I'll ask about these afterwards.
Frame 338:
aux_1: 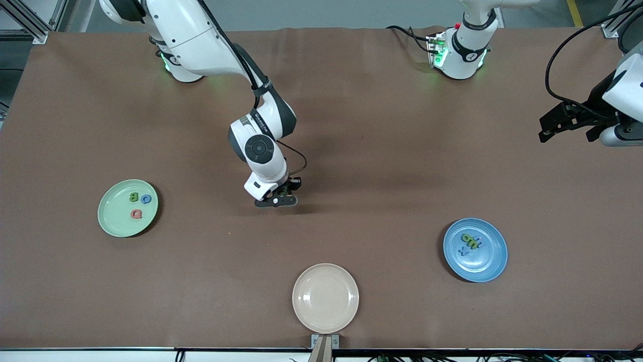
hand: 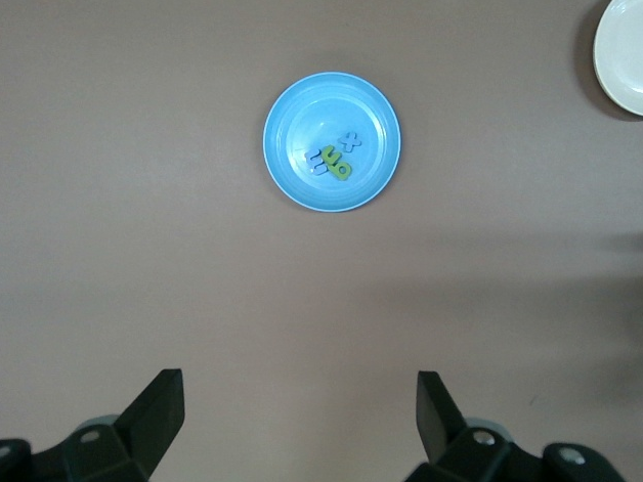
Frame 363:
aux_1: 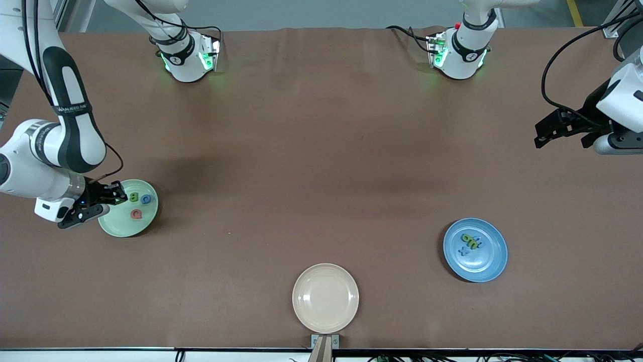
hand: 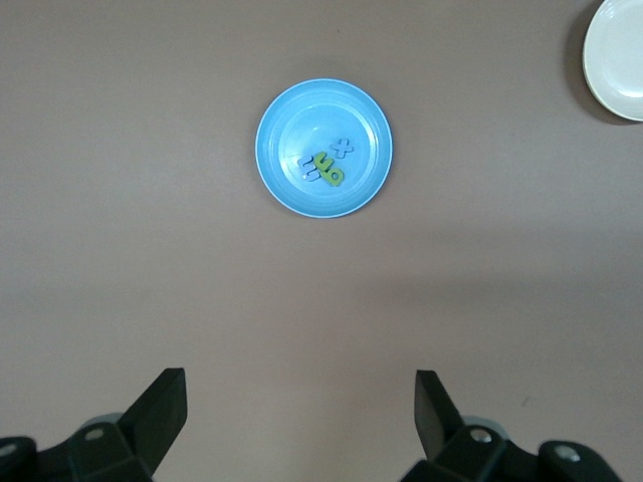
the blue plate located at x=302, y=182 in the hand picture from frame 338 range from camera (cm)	60
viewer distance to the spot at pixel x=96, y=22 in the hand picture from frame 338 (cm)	59
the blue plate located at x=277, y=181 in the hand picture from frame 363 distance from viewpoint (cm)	58
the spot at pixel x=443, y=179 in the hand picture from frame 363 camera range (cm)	59
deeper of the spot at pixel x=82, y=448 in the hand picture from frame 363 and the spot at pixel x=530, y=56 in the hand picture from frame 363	spot at pixel x=530, y=56 in the hand picture from frame 363
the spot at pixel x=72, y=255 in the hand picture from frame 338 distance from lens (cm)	63
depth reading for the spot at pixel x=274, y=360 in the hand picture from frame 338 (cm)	64
